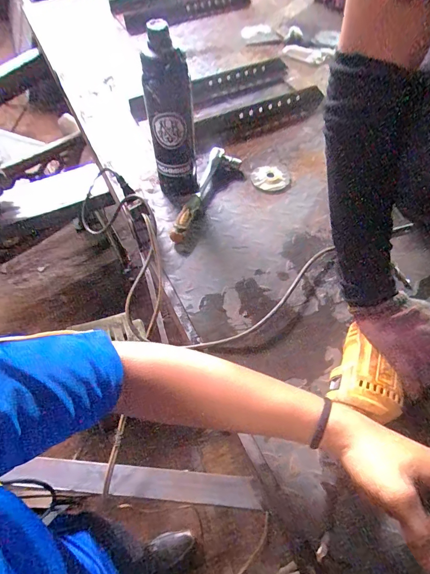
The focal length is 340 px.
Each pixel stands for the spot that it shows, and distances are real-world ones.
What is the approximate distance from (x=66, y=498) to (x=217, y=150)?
0.68 meters

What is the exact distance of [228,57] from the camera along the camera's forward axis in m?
1.14

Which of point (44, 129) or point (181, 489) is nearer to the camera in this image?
point (181, 489)

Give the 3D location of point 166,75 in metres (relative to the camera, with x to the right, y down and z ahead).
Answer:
(-0.072, -0.311, 0.521)

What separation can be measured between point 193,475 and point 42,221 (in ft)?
2.19

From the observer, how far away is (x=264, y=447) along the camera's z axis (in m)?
0.42

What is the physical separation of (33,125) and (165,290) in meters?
2.11

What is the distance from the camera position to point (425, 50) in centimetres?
32.7

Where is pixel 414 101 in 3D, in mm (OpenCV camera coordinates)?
(209, -192, 364)

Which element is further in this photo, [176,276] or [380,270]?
[176,276]

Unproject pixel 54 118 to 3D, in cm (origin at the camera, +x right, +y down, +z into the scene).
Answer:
(-94.7, -98.5, 206.4)

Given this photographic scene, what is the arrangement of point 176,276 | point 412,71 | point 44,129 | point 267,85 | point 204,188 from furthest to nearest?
point 44,129
point 267,85
point 204,188
point 176,276
point 412,71

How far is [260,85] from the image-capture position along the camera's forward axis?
38.43 inches

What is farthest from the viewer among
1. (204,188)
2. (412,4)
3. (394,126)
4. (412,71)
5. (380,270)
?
(204,188)

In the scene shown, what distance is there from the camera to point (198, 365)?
14.12 inches

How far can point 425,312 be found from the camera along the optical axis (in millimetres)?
425

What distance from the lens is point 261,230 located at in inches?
25.02

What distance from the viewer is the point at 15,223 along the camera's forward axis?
807 millimetres

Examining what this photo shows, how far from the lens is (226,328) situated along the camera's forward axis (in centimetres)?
51.7

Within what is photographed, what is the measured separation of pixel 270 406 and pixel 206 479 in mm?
219

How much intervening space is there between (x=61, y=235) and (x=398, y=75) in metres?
1.84

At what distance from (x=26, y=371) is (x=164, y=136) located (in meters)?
0.47

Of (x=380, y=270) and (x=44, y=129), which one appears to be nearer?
(x=380, y=270)
